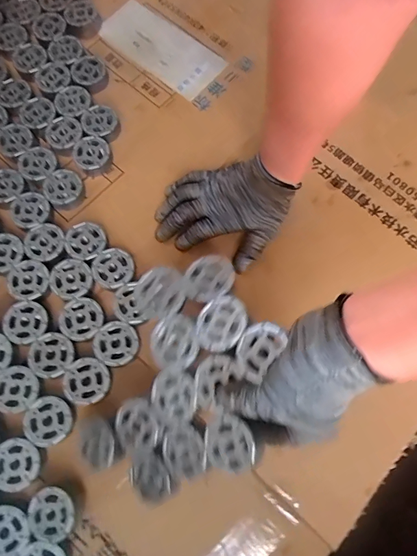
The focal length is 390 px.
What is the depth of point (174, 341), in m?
0.40
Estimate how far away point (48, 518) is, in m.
0.41
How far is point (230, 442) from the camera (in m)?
0.35
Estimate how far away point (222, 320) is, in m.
0.38
